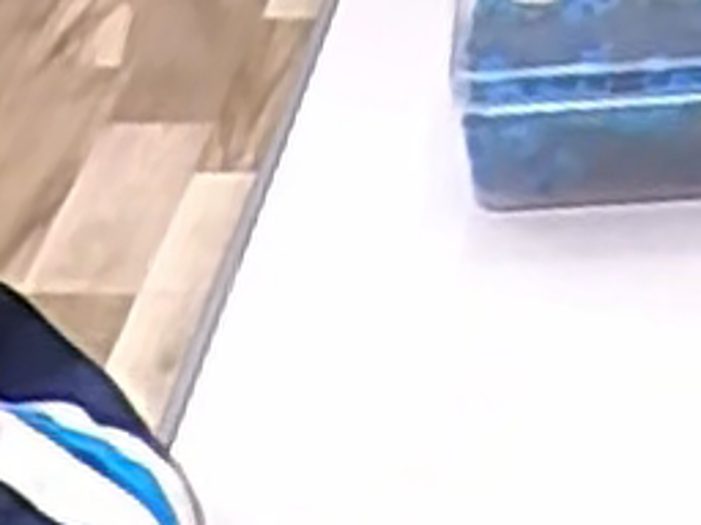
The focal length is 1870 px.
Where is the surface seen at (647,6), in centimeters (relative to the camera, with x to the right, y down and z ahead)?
(7.0, -6.1, 44.4)

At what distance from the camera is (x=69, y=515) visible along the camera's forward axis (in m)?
0.272

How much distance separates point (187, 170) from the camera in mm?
1637

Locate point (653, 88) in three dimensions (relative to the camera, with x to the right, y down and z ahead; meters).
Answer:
(0.065, -0.038, 0.403)

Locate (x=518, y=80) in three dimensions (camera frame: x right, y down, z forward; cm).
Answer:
(3.6, -3.9, 40.5)

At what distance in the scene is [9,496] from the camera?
27.5cm

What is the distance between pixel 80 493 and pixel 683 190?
0.623 feet

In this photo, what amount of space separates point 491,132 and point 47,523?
7.03 inches

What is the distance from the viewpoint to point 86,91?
1702 mm

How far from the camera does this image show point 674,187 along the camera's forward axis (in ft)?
1.373

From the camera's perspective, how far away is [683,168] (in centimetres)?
41.5

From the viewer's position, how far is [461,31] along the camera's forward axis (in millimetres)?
444

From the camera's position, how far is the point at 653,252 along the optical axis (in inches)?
16.06

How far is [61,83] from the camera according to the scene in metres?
1.727

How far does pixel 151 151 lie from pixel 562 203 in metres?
1.250
